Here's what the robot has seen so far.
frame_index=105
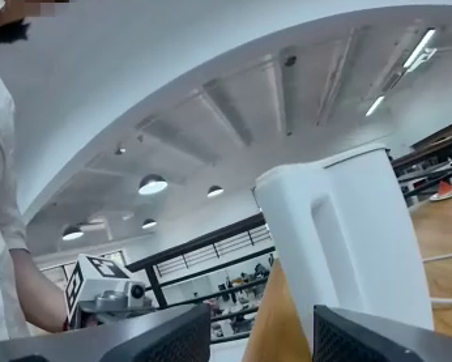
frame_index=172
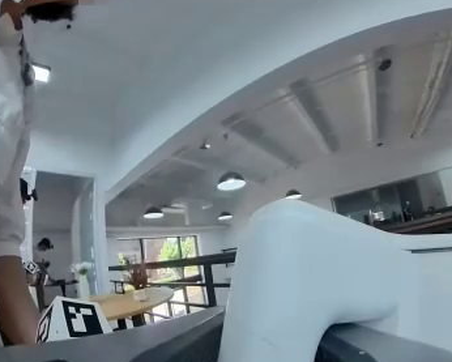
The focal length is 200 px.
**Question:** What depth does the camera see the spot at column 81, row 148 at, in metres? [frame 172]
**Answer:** 2.74 m

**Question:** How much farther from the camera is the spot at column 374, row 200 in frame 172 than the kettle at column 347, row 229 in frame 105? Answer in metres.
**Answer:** 4.30 m

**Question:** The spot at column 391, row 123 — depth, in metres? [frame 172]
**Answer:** 3.64 m

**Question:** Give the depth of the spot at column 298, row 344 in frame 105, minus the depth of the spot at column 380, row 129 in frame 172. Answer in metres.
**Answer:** -3.68 m

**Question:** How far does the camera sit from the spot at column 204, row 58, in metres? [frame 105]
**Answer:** 1.38 m

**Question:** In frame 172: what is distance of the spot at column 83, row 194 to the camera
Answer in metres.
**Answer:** 3.10 m

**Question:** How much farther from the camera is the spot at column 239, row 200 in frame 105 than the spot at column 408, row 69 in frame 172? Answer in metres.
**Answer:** 3.58 m

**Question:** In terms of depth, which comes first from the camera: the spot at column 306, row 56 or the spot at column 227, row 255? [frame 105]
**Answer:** the spot at column 306, row 56

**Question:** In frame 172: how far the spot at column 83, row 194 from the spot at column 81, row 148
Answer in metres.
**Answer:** 0.84 m

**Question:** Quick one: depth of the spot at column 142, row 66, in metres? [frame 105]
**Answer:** 1.56 m

